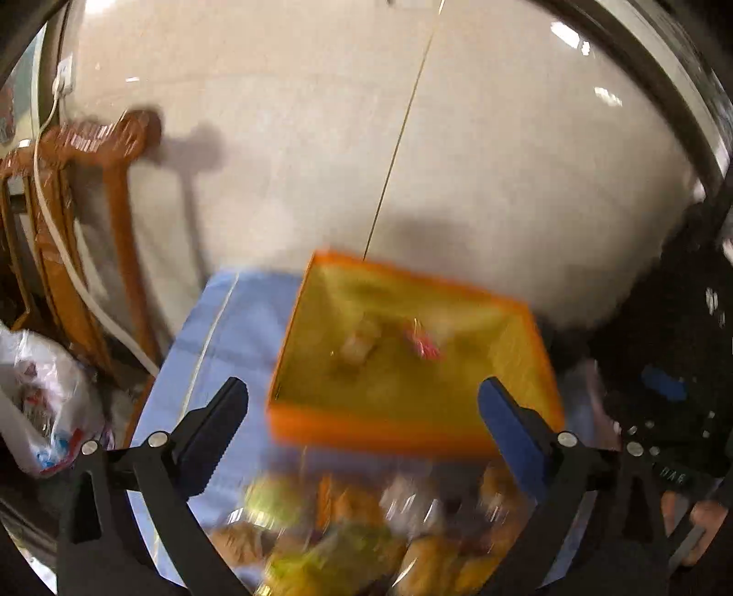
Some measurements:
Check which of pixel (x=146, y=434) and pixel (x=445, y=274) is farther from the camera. Pixel (x=445, y=274).
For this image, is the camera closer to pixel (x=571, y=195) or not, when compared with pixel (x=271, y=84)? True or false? False.
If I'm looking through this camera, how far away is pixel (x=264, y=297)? About 41.5 cm.
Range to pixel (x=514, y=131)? About 25.6 cm.
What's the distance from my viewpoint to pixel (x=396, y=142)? About 29.6 cm.
